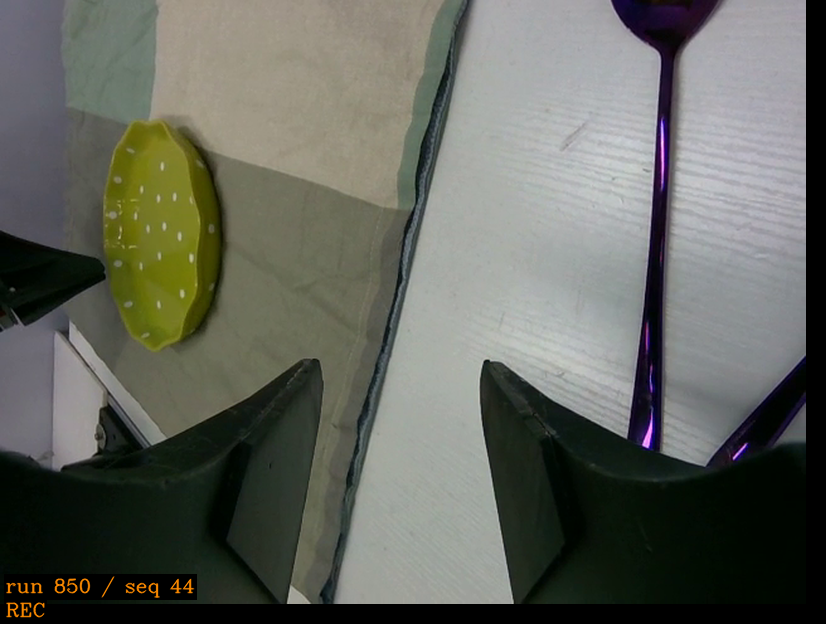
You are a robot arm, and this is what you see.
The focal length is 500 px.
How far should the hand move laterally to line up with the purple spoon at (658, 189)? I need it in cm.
9.3 centimetres to the right

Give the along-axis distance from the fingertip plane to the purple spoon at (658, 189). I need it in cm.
approx. 6.5 centimetres

